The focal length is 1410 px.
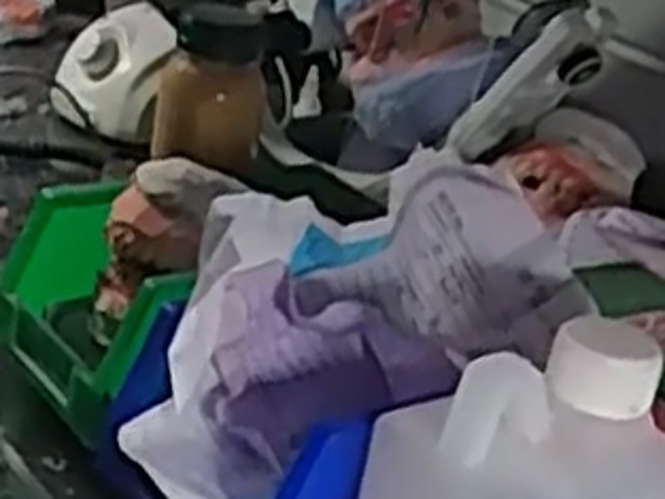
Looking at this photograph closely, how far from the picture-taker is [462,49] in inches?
27.13

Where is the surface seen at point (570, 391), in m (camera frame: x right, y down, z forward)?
(0.074, 0.045, 0.459)

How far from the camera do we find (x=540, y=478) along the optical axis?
43.1cm

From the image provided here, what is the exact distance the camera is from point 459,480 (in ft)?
1.449

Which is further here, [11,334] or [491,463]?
[11,334]

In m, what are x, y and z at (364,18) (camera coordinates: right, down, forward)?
(0.015, -0.115, 0.705)

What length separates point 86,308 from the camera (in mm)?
599

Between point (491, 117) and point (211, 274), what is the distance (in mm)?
228

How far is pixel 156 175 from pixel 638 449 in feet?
0.744

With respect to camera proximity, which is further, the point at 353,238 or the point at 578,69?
the point at 578,69

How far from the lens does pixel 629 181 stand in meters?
0.653

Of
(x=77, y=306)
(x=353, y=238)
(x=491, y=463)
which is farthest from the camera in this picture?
(x=77, y=306)

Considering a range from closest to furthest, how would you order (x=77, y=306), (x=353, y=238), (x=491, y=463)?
1. (x=491, y=463)
2. (x=353, y=238)
3. (x=77, y=306)

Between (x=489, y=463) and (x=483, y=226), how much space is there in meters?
0.145

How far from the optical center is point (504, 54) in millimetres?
647

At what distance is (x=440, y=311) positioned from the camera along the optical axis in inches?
22.38

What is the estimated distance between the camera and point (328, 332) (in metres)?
0.550

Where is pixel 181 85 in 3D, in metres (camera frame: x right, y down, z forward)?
(-0.070, -0.076, 0.648)

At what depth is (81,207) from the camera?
59.1cm

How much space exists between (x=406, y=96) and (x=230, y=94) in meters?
0.091

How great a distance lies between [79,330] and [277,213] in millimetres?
134

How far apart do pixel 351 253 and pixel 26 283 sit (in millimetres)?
151

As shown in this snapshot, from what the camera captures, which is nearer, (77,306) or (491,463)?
(491,463)
